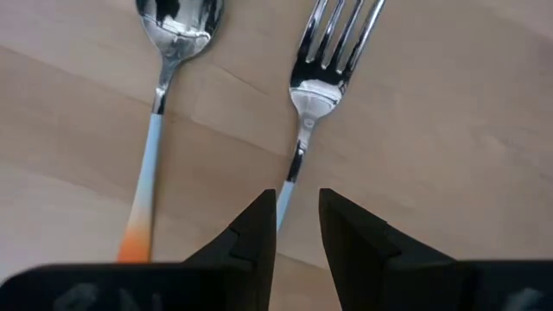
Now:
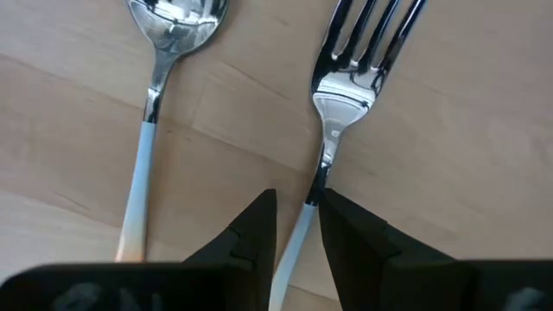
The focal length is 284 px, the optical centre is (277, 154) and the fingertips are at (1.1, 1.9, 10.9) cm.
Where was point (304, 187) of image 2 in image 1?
[284, 167]
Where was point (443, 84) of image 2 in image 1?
[397, 82]
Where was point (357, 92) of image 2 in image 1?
[326, 91]
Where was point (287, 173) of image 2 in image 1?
[270, 156]
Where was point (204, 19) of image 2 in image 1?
[201, 33]
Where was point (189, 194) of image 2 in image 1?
[190, 175]
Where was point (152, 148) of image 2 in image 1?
[159, 136]
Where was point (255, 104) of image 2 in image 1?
[242, 100]
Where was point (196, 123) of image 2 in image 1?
[194, 115]
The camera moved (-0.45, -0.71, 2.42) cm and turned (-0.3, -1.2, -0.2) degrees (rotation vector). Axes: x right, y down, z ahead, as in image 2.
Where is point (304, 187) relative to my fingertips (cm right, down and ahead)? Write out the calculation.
In image 1: (284, 167)
Lens distortion: small
Corrected for the turn = (284, 167) rotated by (0.3, 1.2, 0.2) degrees = (290, 166)
Shift in y = 166 − 187 = -21 px
Pixels from centre = 166 − 154 = 12 px
Depth = (focal length × move down − pixels from centre × move ahead) / shift = (284 × (-0.71) − 12 × 2.42) / (-21) = (-201.64 − 29.04) / (-21) = -230.68 / (-21) = 11.0 cm
Right of the camera = (x − centre x) × depth / focal length = (304 − 277) × 11.0 / 284 = 1.0 cm
Down from the camera = (y − centre y) × depth / focal length = (187 − 154) × 11.0 / 284 = 1.3 cm
Offset = (right, down, depth) − fingertips = (1.0, 1.3, 11.0) − (1.1, 1.9, 10.9) = (-0.1, -0.6, 0.1) cm
Between the fingers? yes
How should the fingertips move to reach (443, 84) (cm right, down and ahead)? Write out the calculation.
In image 1: (397, 82)
Lens distortion: small
Corrected for the turn = (397, 82) rotated by (0.3, 1.2, 0.2) degrees = (404, 80)
Shift in x = 404 − 443 = -39 px
Pixels from centre = 404 − 277 = 127 px
Depth = (focal length × move right − pixels from centre × move ahead) / shift = (284 × (-0.45) − 127 × 2.42) / (-39) = (-127.8 − 307.34) / (-39) = -435.14 / (-39) = 11.2 cm
Right of the camera ≈ 6.7 cm
Down from the camera ≈ -2.8 cm
Offset = (right, down, depth) − fingertips = (6.7, -2.8, 11.2) − (1.1, 1.9, 10.9) = (5.6, -4.7, 0.3) cm
Between the fingers? no
